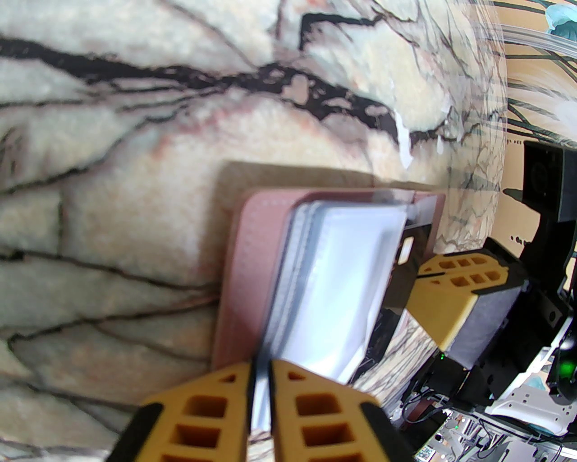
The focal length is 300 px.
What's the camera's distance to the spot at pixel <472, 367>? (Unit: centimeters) 12.3 centimeters or so.
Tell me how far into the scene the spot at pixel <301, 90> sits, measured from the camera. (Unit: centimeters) Around 7.7 centimeters.
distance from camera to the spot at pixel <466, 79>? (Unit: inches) I'd estimate 7.1 inches.
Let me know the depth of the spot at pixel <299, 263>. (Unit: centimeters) The camera is 7.8 centimeters from the spot at pixel <299, 263>.
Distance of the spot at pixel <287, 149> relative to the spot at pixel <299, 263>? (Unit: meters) Roughly 0.030 meters.
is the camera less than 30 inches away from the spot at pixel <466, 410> yes
